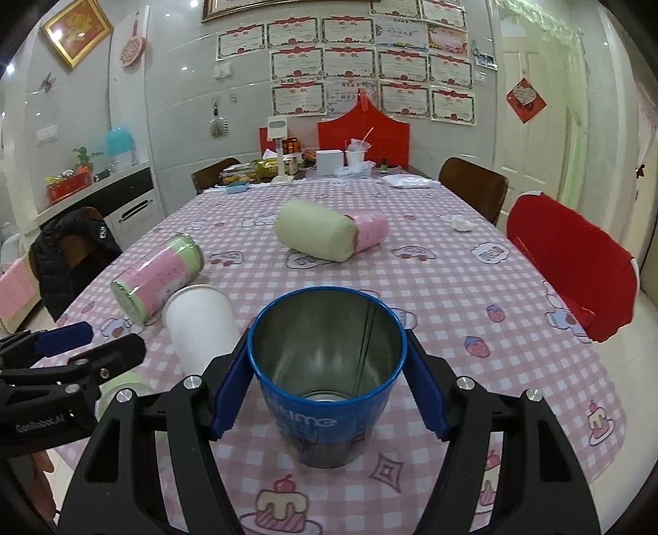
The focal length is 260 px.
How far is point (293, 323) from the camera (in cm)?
12.9
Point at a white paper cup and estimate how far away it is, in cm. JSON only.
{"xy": [197, 316], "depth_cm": 18.3}
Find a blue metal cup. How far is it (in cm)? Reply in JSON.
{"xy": [327, 350], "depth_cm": 14.1}
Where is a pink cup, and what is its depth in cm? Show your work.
Position in the image: (371, 222)
Edges: (363, 210), (374, 245)
Apparent span = √((374 - 363)² + (245 - 210)²) = 37 px
Physical span ≈ 5.4 cm
Distance = focal length × physical span / apparent span = 260 × 5.4 / 37 = 37.9 cm
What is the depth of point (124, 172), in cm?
98.8
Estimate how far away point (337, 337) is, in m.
0.136
